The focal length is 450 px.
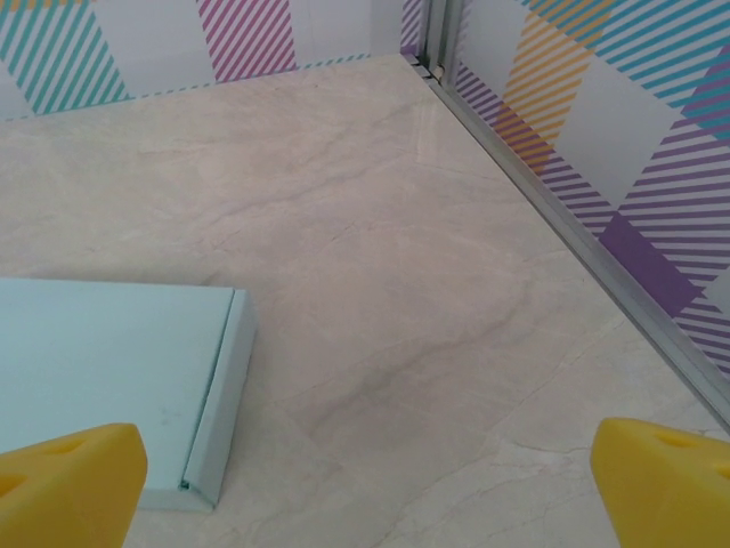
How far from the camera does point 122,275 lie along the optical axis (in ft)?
0.98

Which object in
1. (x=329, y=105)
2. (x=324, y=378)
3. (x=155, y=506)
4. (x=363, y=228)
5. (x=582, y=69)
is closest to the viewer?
(x=155, y=506)

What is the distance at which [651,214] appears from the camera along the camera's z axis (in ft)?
1.09

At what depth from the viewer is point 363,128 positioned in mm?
406

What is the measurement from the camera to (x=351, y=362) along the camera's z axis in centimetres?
26.2

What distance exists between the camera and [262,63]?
0.47 m

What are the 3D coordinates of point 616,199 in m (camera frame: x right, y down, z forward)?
(0.209, -0.062, 0.361)

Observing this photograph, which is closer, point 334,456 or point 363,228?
point 334,456

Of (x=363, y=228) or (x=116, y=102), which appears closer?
(x=363, y=228)

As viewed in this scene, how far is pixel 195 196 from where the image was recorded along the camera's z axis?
1.142 ft

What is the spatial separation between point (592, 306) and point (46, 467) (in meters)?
0.29

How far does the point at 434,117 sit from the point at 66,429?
368 millimetres

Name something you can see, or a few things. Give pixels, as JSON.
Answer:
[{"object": "metal frame rail", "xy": [548, 194]}]

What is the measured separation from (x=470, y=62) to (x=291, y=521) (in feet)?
1.57

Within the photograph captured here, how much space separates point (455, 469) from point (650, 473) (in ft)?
0.53

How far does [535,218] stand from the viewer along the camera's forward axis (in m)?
0.34

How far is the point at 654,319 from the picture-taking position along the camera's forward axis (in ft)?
1.02

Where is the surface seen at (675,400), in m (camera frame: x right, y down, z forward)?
(0.178, 0.070, 0.249)
